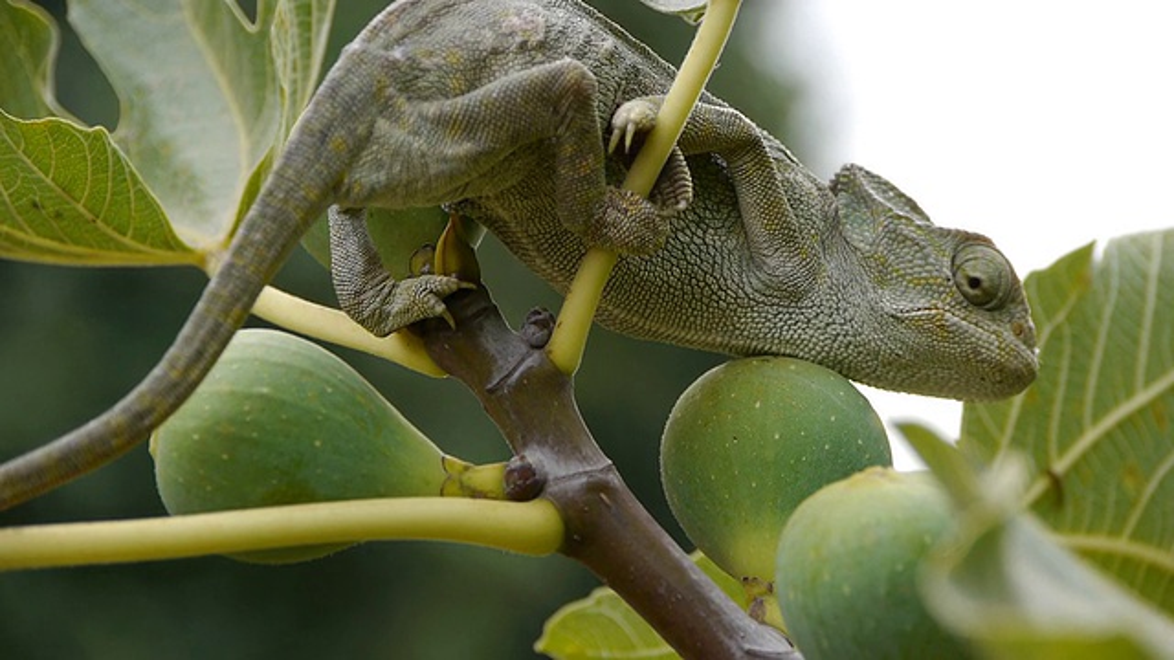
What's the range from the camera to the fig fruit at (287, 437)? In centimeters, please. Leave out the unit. 39.3
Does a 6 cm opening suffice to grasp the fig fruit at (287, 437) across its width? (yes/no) Yes
